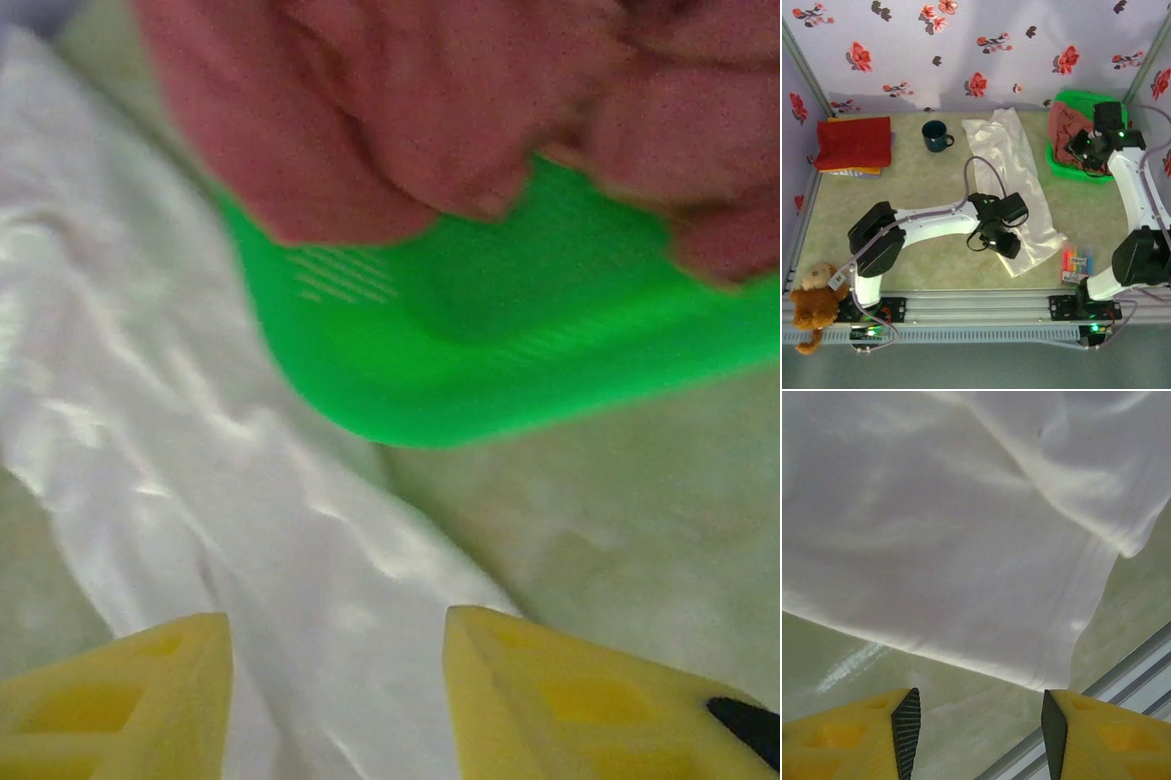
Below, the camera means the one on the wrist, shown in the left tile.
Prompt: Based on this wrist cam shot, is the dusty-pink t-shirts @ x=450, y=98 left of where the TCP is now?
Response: no

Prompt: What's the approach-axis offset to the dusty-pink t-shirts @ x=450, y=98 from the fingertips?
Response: 23 cm

